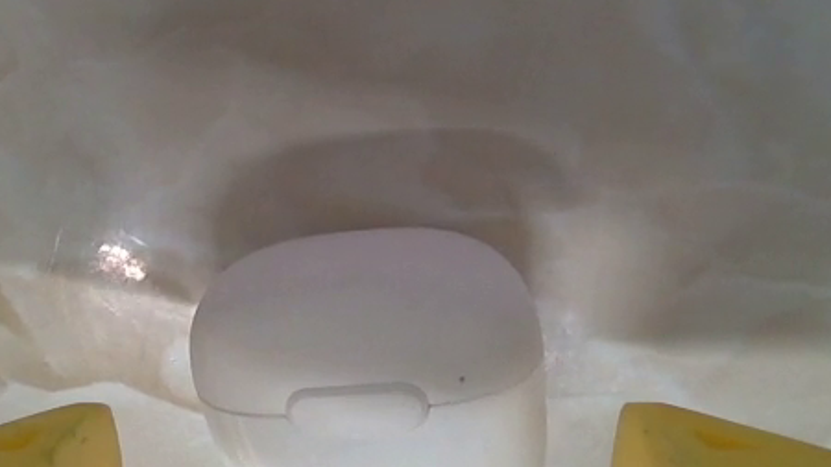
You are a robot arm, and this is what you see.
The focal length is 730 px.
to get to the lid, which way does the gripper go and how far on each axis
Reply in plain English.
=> You'd move 0.6 centimetres right, 1.9 centimetres up and 0.2 centimetres forward.
